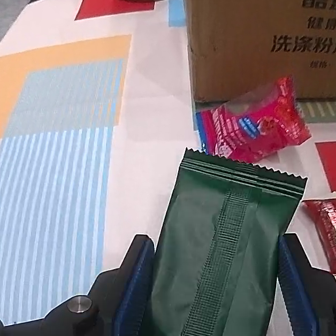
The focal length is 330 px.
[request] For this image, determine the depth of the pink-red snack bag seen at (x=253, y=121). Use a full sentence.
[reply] The pink-red snack bag seen at (x=253, y=121) lies at roughly 19.6 centimeters from the camera.
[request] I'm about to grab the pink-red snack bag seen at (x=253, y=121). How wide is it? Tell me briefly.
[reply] The pink-red snack bag seen at (x=253, y=121) measures 4.1 centimeters across.
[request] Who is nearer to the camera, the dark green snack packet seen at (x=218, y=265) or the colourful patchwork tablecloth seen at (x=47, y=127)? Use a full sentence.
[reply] From the camera's viewpoint, the closer of the dark green snack packet seen at (x=218, y=265) and the colourful patchwork tablecloth seen at (x=47, y=127) is the dark green snack packet.
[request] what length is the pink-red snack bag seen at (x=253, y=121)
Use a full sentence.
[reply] A ruler laid along the pink-red snack bag seen at (x=253, y=121) would read about 6.5 centimeters.
